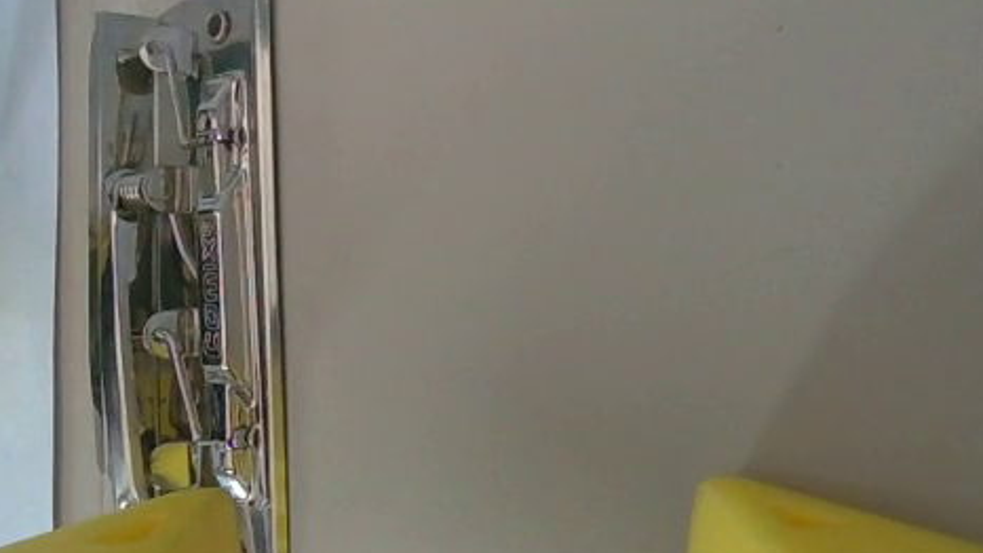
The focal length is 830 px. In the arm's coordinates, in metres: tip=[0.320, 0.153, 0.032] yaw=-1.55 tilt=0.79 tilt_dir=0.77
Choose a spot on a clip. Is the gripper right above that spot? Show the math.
Clip: pixel (193, 317)
Going straight down, the gripper lands at: (542, 493)
Offset right in the picture: about -0.063 m
Offset up in the picture: about 0.023 m
Picture right, in the arm's axes = (cos(yaw), sin(yaw)) = (cos(-1.55), sin(-1.55)) = (0.021, -1.000)
Picture up, in the arm's axes = (-sin(yaw), cos(yaw)) = (1.000, 0.021)
Move = offset right * picture right + offset up * picture up = -0.063 * (0.021, -1.000) + 0.023 * (1.000, 0.021) = (0.022, 0.063) m
Goal = tip + move = (0.320, 0.153) + (0.022, 0.063) = (0.342, 0.216) m
Length of the move = sqrt(0.022^2 + 0.063^2) = 0.067 m
Lined up (within 0.02 m)? 0.067 >= 0.02, so no
